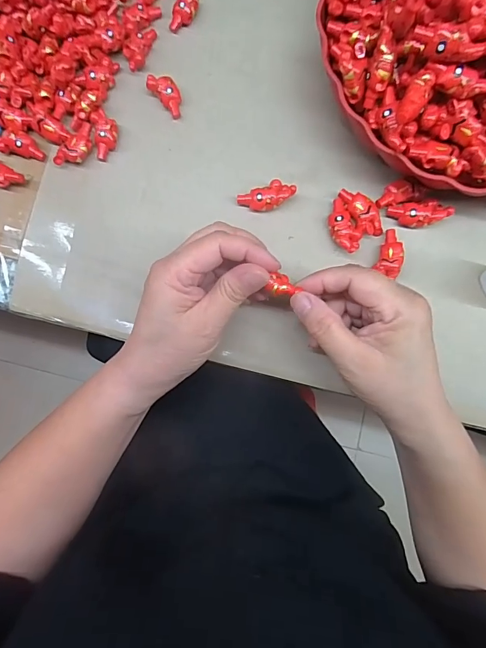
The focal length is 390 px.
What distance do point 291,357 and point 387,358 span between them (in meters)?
0.080

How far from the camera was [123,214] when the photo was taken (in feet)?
0.975

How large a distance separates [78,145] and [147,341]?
0.168 meters

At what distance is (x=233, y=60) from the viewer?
0.312m

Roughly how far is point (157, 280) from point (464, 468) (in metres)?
0.225

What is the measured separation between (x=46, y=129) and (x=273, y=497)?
0.328 meters

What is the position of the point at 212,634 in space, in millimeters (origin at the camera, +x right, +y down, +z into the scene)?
(-15, 148, 186)

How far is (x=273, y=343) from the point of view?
0.293 meters

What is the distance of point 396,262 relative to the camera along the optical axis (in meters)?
0.282

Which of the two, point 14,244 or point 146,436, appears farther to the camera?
point 146,436

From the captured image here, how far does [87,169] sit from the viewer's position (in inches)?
11.86

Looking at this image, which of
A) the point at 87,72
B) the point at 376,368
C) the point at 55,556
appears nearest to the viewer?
the point at 376,368

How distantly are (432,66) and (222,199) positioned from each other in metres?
0.155

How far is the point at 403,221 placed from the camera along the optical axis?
288 millimetres

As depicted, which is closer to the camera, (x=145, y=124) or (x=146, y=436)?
(x=145, y=124)

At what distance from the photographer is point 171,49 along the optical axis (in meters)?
0.315

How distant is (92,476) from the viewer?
271 millimetres

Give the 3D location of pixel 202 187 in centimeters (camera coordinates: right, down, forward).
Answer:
(-3.1, -10.6, 30.1)

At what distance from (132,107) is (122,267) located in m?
0.131

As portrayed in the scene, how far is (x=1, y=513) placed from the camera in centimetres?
25.5

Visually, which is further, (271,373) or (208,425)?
(208,425)

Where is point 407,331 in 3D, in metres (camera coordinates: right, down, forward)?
(0.093, 0.004, 0.222)

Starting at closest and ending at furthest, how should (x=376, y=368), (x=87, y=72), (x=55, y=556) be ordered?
(x=376, y=368), (x=55, y=556), (x=87, y=72)
